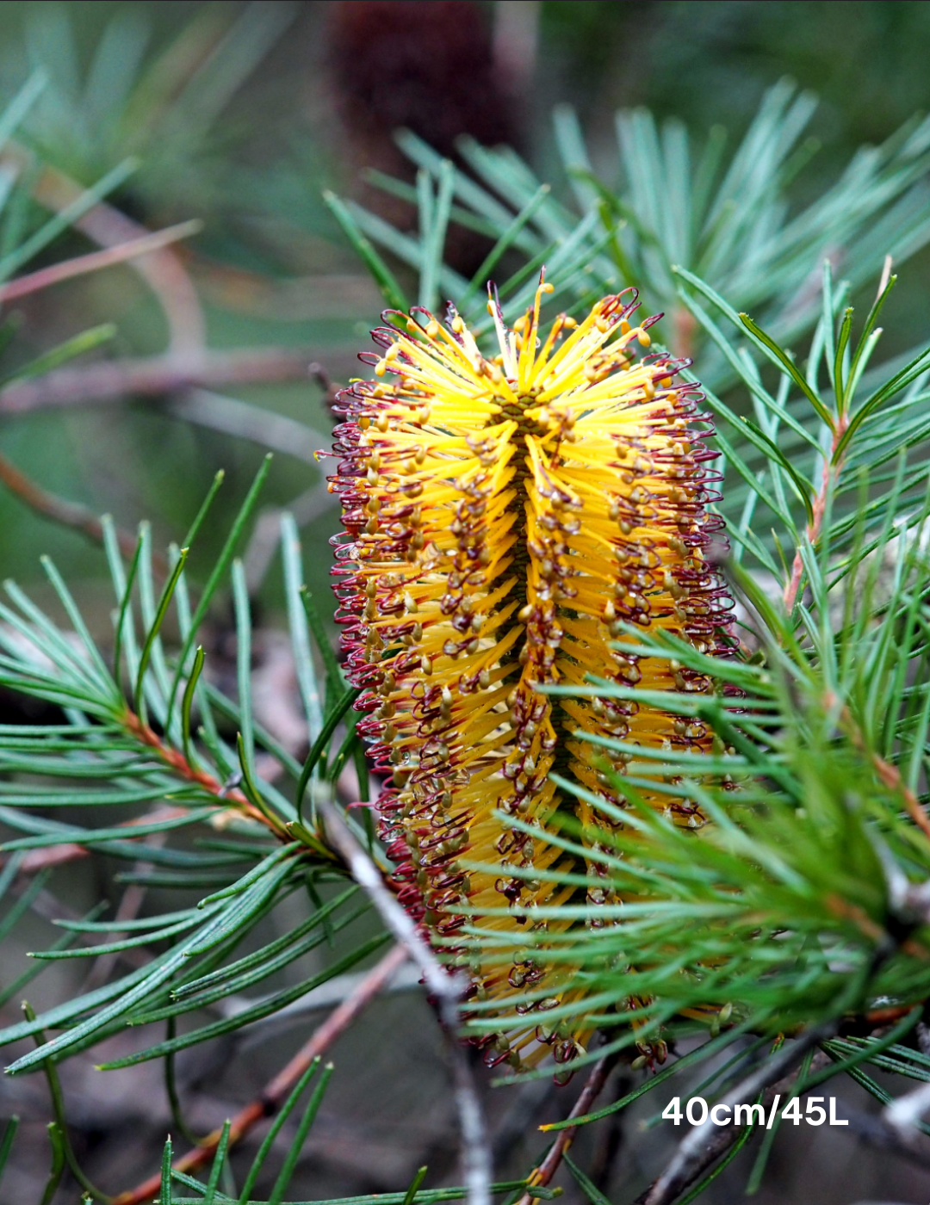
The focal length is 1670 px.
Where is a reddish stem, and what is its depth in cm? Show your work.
Position in the image: (818, 514)
Opposite edges: (787, 610), (845, 417)
Apparent size = sqrt((845 - 787)**2 + (610 - 417)**2) = 202 px
Actual size ~ 3.2 cm
Distance from the camera = focal length * actual size / apparent size = 1670 * 3.2 / 202 = 26.5 cm
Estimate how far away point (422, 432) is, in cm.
25.9
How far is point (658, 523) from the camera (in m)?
0.249
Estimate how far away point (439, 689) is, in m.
0.252
